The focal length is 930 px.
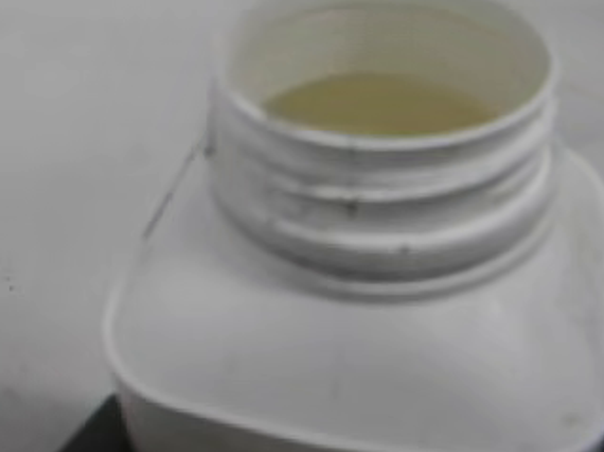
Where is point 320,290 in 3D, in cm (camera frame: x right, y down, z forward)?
(0.2, 0.7, 9.6)

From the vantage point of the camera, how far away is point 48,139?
0.28 metres

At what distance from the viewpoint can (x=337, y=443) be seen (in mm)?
91

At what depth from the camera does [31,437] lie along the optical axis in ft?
0.66

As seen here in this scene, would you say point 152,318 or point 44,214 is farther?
point 44,214

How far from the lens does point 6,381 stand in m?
0.21

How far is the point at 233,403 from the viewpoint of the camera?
9.4 cm

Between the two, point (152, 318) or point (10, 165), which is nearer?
point (152, 318)

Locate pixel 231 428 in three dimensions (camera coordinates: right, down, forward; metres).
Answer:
(-0.007, 0.020, 0.093)

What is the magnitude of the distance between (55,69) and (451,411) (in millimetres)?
246

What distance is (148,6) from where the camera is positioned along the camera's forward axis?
0.34 meters

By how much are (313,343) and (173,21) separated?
258 millimetres

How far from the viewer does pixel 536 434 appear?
0.309 ft

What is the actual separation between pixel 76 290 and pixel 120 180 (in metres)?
0.04

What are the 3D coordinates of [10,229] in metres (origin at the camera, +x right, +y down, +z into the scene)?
(-0.077, 0.001, 0.248)

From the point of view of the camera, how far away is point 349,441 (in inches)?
3.59

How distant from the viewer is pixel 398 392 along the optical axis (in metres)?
0.09

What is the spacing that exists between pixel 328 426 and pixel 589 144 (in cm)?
21.2

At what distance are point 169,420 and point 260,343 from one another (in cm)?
1.2

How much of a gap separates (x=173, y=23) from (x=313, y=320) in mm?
256
